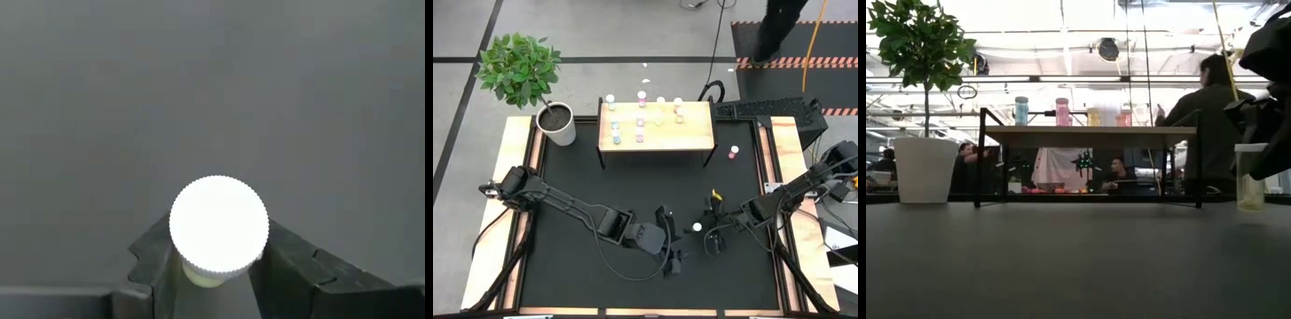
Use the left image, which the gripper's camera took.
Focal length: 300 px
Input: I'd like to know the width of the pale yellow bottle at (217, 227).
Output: 27 mm
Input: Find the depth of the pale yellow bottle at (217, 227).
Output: 79 mm
